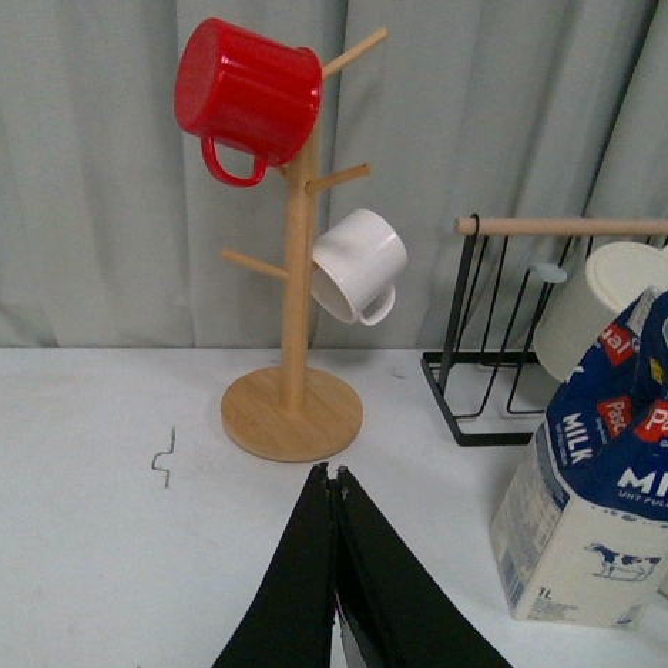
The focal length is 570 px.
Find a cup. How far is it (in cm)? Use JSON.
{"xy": [361, 255], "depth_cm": 43.9}
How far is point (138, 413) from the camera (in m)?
0.518
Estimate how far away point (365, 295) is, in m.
0.449
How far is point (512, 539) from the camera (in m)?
0.364
